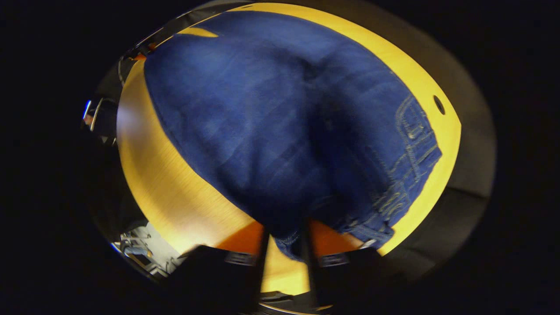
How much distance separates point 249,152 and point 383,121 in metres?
0.142

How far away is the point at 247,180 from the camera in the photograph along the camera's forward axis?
0.389ft

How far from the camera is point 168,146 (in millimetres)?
120

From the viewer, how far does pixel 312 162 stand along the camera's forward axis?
12.1cm

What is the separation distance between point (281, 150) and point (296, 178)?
1.19 inches

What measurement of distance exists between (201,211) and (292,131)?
0.135m

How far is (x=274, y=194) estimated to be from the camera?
0.387 ft

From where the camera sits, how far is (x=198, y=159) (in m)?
0.117

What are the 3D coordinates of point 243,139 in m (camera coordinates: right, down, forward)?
(-0.032, -0.018, 0.118)

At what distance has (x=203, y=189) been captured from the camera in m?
0.126

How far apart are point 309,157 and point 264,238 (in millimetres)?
87

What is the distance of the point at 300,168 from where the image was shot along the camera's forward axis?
4.73 inches

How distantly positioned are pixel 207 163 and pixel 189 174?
31 mm

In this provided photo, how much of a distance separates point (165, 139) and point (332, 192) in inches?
7.42

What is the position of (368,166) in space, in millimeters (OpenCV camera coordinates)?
(84, 9, 115)

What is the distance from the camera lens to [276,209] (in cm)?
11.8

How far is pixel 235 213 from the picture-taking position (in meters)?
0.129

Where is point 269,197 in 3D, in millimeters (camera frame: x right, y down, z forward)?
(-9, 40, 118)
